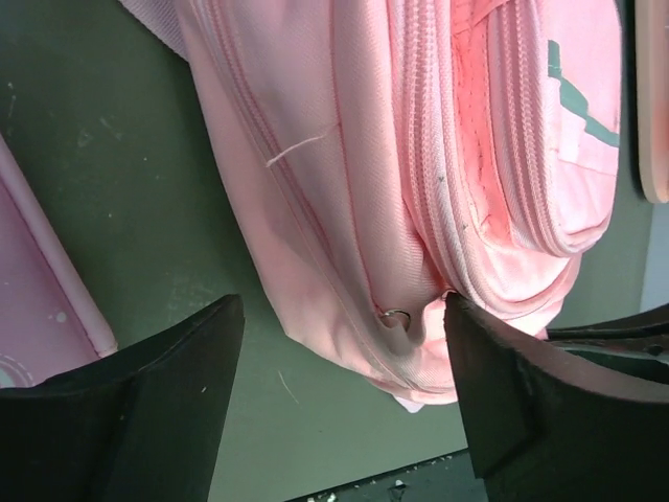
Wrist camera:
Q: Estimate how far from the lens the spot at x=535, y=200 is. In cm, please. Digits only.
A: 12.8
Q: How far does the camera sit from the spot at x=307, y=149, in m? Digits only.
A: 0.125
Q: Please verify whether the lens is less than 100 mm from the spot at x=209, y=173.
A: No
